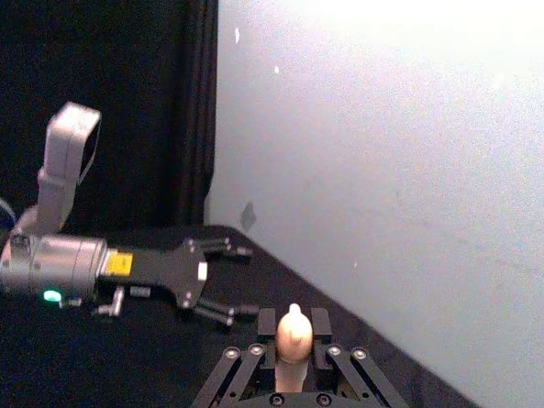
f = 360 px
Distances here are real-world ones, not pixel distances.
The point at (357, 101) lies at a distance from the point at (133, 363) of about 0.463 m.
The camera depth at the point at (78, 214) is 0.889 m.
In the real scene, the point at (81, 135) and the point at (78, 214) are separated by 0.744 m, point to point.
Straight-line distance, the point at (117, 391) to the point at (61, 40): 0.748 m.
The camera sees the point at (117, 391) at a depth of 0.363 m.
